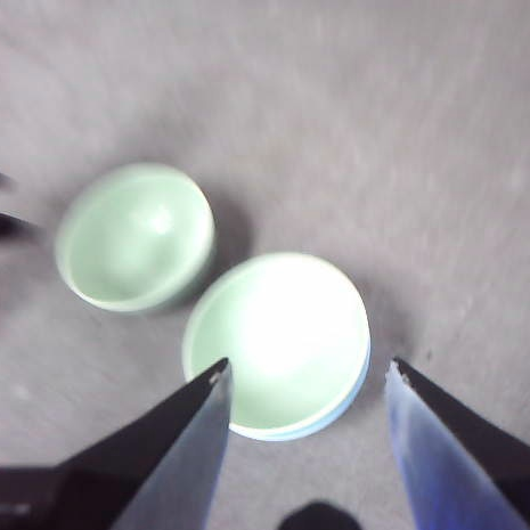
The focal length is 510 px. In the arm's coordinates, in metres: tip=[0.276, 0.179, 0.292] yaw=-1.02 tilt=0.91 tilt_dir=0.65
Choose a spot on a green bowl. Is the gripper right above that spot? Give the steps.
Green bowl: at (136, 234)
Where the gripper would land: (354, 504)
Gap right in the picture ~ -0.197 m
Gap up in the picture ~ 0.233 m
Picture right, in the arm's axes = (cos(yaw), sin(yaw)) = (cos(-1.02), sin(-1.02)) = (0.523, -0.852)
Picture up, in the arm's axes = (-sin(yaw), cos(yaw)) = (0.852, 0.523)
Move = gap right * picture right + gap up * picture up = -0.197 * (0.523, -0.852) + 0.233 * (0.852, 0.523) = (0.095, 0.290) m
Target = tip + move = (0.276, 0.179) + (0.095, 0.290) = (0.371, 0.469) m
Length of the move = sqrt(0.095**2 + 0.290**2) = 0.305 m
Lined up (within 0.02 m)? 0.305 >= 0.02, so no
